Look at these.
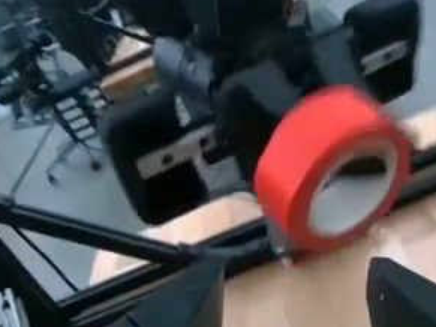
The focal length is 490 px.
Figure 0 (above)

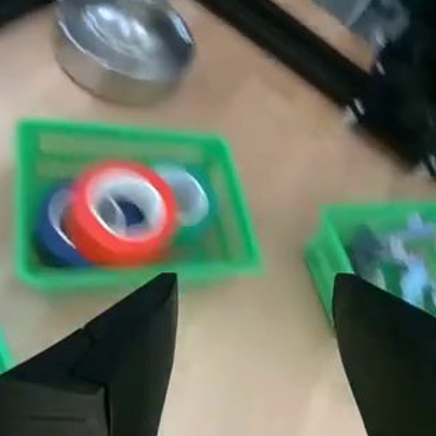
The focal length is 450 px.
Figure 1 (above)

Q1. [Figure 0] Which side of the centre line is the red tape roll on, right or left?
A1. right

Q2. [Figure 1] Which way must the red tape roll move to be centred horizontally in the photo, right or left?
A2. right

